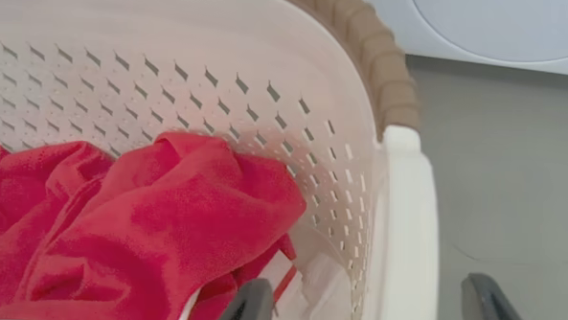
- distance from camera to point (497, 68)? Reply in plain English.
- In this image, the depth of point (497, 68) is roughly 9.9 inches.
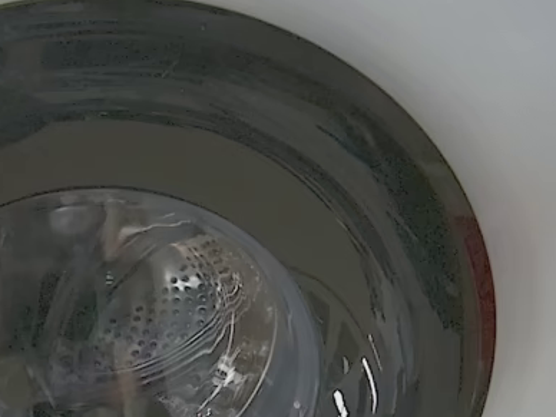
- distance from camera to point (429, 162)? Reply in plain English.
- In this image, the depth of point (429, 162) is roughly 15.5 inches.
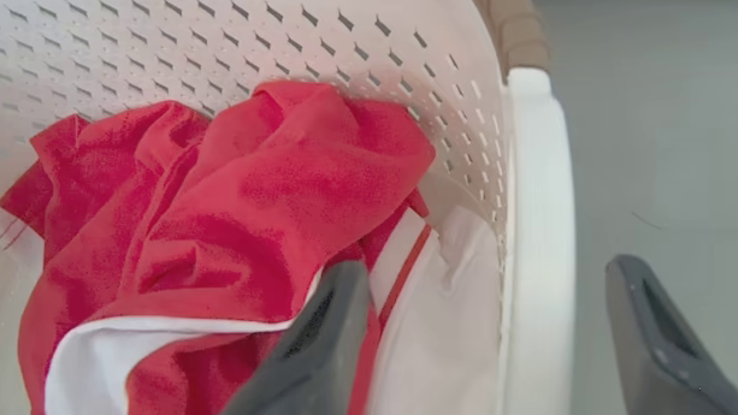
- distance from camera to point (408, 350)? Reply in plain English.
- In this image, the depth of point (408, 350) is roughly 7.1 inches.
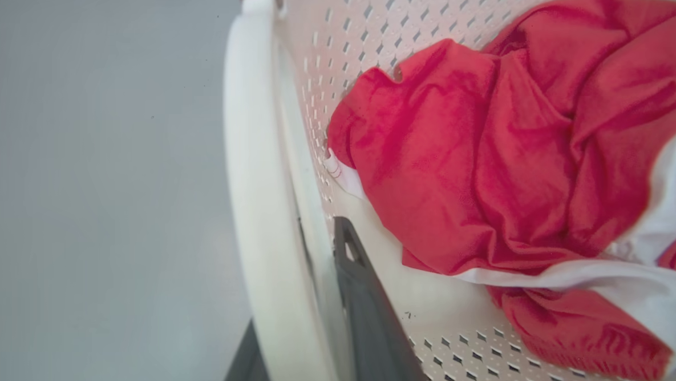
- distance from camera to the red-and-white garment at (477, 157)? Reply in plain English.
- In this image, the depth of the red-and-white garment at (477, 157) is roughly 6.9 inches.
